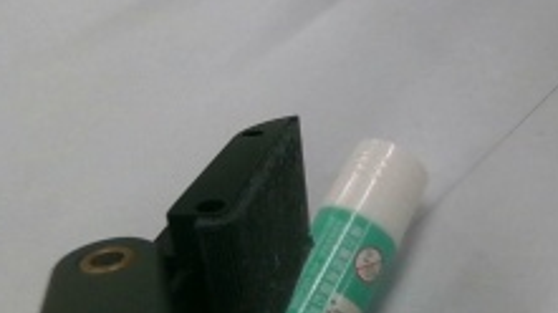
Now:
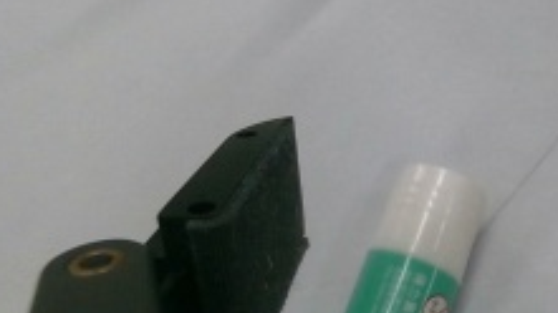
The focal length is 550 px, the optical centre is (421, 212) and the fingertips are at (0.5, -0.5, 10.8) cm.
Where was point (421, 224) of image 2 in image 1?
[367, 189]
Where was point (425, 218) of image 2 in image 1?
[372, 184]
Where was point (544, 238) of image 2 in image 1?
[484, 220]
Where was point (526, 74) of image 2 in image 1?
[482, 82]
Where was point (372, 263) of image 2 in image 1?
[319, 218]
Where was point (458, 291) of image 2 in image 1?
[397, 255]
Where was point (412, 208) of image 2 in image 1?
[361, 174]
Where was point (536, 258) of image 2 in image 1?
[475, 236]
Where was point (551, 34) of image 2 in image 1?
[508, 50]
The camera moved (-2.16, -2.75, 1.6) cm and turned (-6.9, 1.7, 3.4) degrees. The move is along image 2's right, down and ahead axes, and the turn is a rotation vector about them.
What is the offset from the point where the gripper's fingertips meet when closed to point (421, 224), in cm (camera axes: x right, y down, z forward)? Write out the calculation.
Match in image 1: (367, 189)
Lens distortion: small
Without the rotation = (367, 189) rotated by (6.9, -1.7, -3.4) degrees = (346, 126)
Parallax in y = 126 - 224 = -98 px
Pixels from centre = 126 - 212 = -86 px
Depth = (focal length · move down - pixels from centre · move ahead) / parallax = (550 · (-2.75) - (-86) · 1.6) / (-98) = (-1512.5 - (-137.6)) / (-98) = -1374.9 / (-98) = 14.0 cm
Right of the camera = (x - centre x) · depth / focal length = (421 - 421) · 14.0 / 550 = 0.0 cm
Down from the camera = (y - centre y) · depth / focal length = (224 - 212) · 14.0 / 550 = 0.3 cm
Offset = (right, down, depth) - fingertips = (0.0, 0.3, 14.0) - (0.5, -0.5, 10.8) = (-0.5, 0.8, 3.2) cm
Would closing now pinch that exact spot? no
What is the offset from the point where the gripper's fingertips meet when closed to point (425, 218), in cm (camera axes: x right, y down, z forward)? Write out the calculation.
Match in image 1: (372, 184)
Lens distortion: small
Without the rotation = (372, 184) rotated by (6.9, -1.7, -3.4) degrees = (351, 120)
Parallax in y = 120 - 218 = -98 px
Pixels from centre = 120 - 212 = -92 px
Depth = (focal length · move down - pixels from centre · move ahead) / parallax = (550 · (-2.75) - (-92) · 1.6) / (-98) = (-1512.5 - (-147.2)) / (-98) = -1365.3 / (-98) = 13.9 cm
Right of the camera = (x - centre x) · depth / focal length = (425 - 421) · 13.9 / 550 = 0.1 cm
Down from the camera = (y - centre y) · depth / focal length = (218 - 212) · 13.9 / 550 = 0.2 cm
Offset = (right, down, depth) - fingertips = (0.1, 0.2, 13.9) - (0.5, -0.5, 10.8) = (-0.4, 0.7, 3.1) cm
Would closing now pinch that exact spot? no
